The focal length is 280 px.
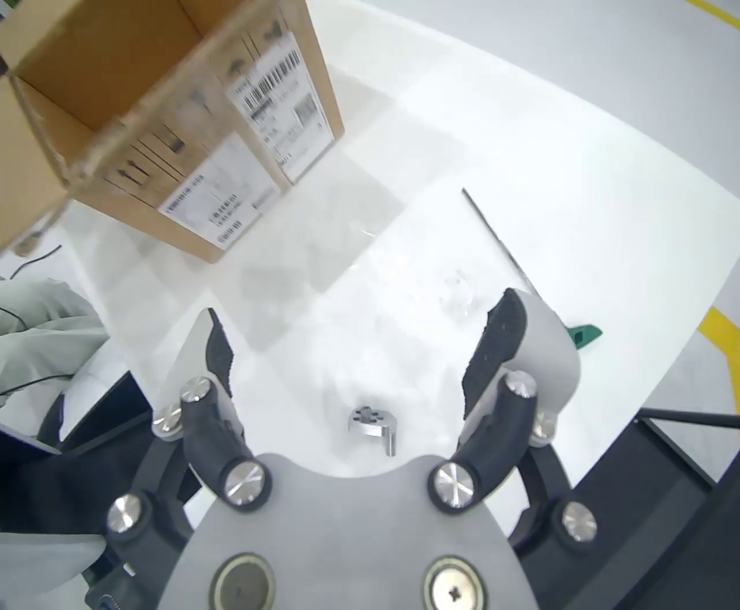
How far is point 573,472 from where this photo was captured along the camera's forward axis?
0.218 meters

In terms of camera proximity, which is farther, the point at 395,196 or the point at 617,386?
the point at 395,196

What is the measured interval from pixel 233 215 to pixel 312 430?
9.64 inches

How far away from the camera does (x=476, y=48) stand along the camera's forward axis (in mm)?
328

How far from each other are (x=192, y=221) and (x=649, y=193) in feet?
1.521

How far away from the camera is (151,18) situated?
335mm

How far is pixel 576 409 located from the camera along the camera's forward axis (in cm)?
22.8

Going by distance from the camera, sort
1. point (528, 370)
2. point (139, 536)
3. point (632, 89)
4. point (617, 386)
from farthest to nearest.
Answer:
point (632, 89) → point (617, 386) → point (528, 370) → point (139, 536)

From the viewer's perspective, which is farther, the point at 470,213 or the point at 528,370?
the point at 470,213

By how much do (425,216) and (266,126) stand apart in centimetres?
18.1

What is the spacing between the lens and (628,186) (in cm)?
25.6

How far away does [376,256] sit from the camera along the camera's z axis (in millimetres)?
299

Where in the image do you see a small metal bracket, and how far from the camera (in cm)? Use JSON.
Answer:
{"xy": [376, 423], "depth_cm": 24.3}

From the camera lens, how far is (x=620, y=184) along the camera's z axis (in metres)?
0.258

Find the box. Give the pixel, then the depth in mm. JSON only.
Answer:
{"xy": [232, 144], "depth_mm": 247}

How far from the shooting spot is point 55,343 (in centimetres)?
59.3

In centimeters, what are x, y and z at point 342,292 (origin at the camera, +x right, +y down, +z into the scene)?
(-1.7, -0.3, 29.8)

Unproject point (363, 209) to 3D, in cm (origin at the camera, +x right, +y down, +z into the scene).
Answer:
(0.5, -9.8, 31.4)

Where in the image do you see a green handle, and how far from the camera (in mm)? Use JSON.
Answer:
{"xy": [584, 334], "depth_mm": 227}

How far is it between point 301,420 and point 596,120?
455 mm
